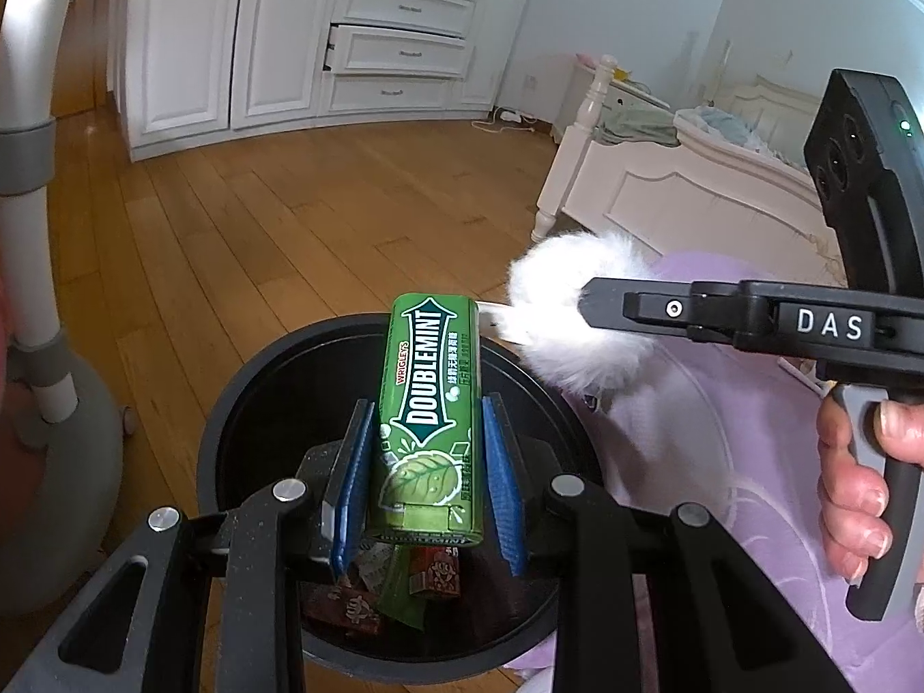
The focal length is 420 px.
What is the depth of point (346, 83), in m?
1.795
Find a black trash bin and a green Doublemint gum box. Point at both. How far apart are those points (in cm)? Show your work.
Black trash bin: pixel (292, 397), depth ≈ 32.8 cm
Green Doublemint gum box: pixel (424, 481), depth ≈ 9.4 cm
Gap in the image plane ≈ 11.7 cm
Depth gap = 32.8 - 9.4 = 23.4 cm
Straight-line distance = sqrt(gap in the image plane^2 + depth gap^2) = sqrt(11.7^2 + 23.4^2) = 26.2 cm
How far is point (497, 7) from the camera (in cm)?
202.9
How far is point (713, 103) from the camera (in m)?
2.280
